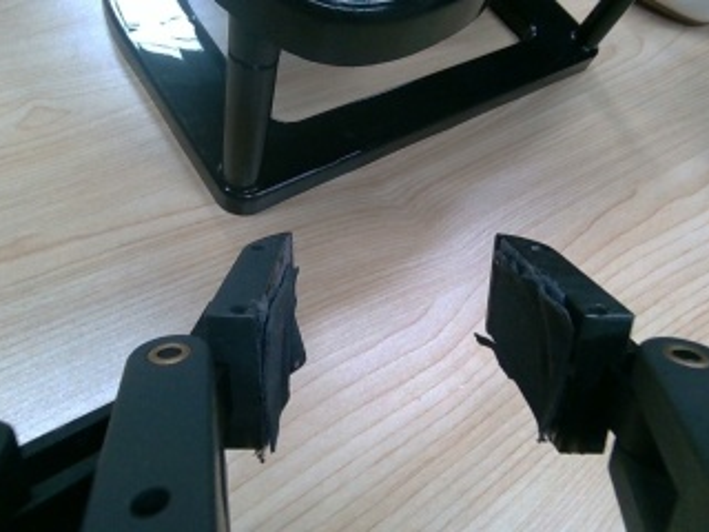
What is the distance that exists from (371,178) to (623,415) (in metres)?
0.176

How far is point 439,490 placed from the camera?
7.00 inches

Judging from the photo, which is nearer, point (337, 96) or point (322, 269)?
point (322, 269)

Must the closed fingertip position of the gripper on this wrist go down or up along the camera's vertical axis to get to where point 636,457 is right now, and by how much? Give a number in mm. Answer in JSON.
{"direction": "down", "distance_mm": 26}

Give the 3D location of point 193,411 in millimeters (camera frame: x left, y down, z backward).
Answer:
(20, 18, -60)

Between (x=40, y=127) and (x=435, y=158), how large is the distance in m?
0.182

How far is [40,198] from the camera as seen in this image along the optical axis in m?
0.187

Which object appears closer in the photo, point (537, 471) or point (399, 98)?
point (537, 471)

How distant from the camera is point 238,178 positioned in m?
0.191

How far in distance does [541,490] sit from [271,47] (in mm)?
186

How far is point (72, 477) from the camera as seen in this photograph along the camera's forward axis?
63 millimetres

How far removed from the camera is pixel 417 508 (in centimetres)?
17.3

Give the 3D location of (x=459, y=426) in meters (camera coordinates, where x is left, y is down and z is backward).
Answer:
(-0.042, 0.063, -0.190)

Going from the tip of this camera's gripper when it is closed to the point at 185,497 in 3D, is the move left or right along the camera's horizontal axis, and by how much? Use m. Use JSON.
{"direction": "left", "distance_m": 0.025}

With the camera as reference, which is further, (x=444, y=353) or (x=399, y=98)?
(x=399, y=98)

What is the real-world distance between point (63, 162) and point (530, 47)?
10.47 inches

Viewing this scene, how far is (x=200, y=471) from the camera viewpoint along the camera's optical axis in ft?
0.169

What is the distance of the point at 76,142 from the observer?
20.2 centimetres

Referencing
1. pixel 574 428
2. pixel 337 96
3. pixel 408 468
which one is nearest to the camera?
pixel 574 428

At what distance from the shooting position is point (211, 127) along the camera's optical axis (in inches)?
8.21

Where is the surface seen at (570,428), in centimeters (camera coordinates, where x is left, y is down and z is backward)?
(-3.6, 2.7, -7.9)

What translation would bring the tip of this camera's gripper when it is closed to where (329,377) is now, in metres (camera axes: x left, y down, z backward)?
(0.018, 0.041, -0.074)

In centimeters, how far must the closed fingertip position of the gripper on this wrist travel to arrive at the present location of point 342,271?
9.6

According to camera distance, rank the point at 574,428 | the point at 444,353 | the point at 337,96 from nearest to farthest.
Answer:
the point at 574,428 → the point at 444,353 → the point at 337,96

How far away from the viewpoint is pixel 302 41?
12.9 centimetres

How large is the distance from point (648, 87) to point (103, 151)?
1.118 feet

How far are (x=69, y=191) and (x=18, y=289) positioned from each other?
4.4 cm
